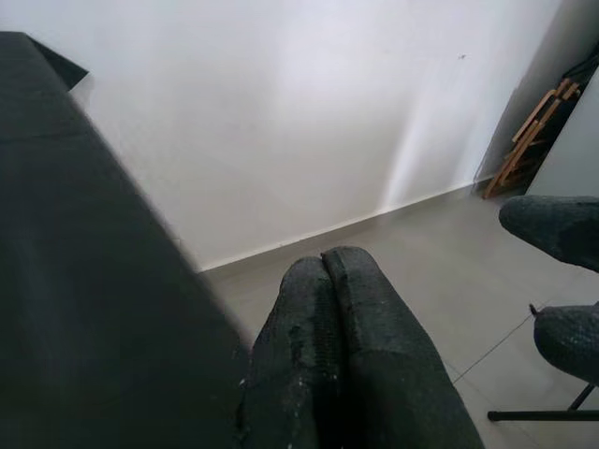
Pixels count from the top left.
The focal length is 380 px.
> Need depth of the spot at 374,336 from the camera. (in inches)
2.5 in.
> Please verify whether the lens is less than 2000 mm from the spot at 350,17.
Yes.
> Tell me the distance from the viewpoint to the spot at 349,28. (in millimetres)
About 899 mm.
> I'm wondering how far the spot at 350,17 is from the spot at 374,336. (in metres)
Just about 0.969 m.
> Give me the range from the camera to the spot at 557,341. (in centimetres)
I'd say 16.0 cm.
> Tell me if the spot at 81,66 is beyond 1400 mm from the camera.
No.
